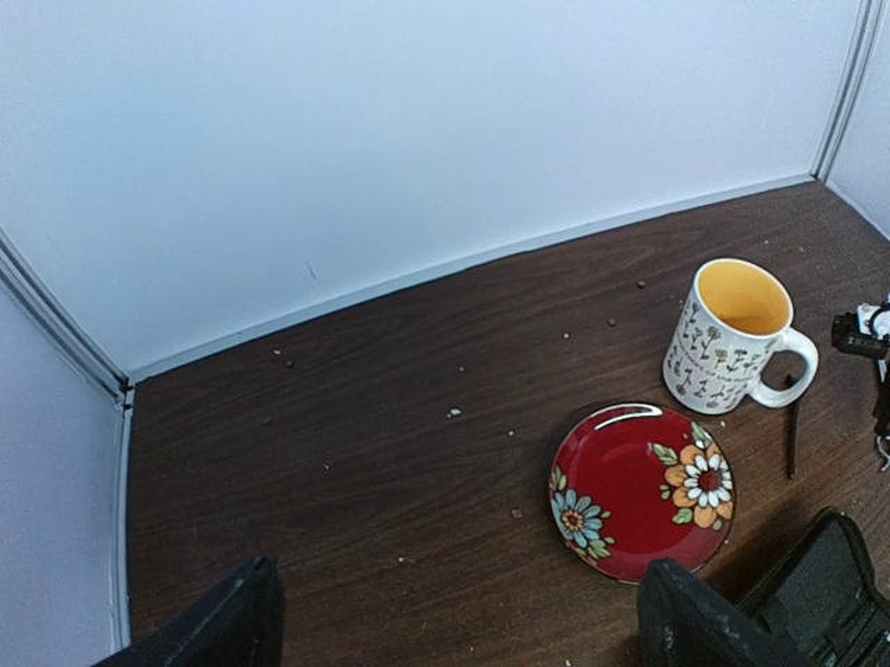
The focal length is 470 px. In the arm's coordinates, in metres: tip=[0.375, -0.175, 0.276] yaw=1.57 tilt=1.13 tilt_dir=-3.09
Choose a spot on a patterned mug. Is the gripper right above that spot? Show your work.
Patterned mug: at (737, 353)
Going straight down, the gripper lands at: (498, 651)
Error right in the picture ≈ 0.197 m
Error up in the picture ≈ 0.183 m
Picture right, in the arm's axes = (cos(yaw), sin(yaw)) = (cos(1.57), sin(1.57)) = (0.001, 1.000)
Picture up, in the arm's axes = (-sin(yaw), cos(yaw)) = (-1.000, 0.001)
Move = error right * picture right + error up * picture up = 0.197 * (0.001, 1.000) + 0.183 * (-1.000, 0.001) = (-0.183, 0.197) m
Goal = tip + move = (0.375, -0.175) + (-0.183, 0.197) = (0.192, 0.022) m
Distance to move = sqrt((-0.183)^2 + 0.197^2) = 0.269 m
Lined up (within 0.02 m)? 0.269 >= 0.02, so no
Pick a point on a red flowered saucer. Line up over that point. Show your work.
Red flowered saucer: at (641, 478)
Going straight down, the gripper lands at: (498, 651)
Error right in the picture ≈ 0.124 m
Error up in the picture ≈ 0.130 m
Picture right, in the arm's axes = (cos(yaw), sin(yaw)) = (cos(1.57), sin(1.57)) = (0.001, 1.000)
Picture up, in the arm's axes = (-sin(yaw), cos(yaw)) = (-1.000, 0.001)
Move = error right * picture right + error up * picture up = 0.124 * (0.001, 1.000) + 0.130 * (-1.000, 0.001) = (-0.130, 0.124) m
Goal = tip + move = (0.375, -0.175) + (-0.130, 0.124) = (0.245, -0.051) m
Distance to move = sqrt((-0.130)^2 + 0.124^2) = 0.180 m
Lined up already (within 0.02 m)? 0.180 >= 0.02, so no
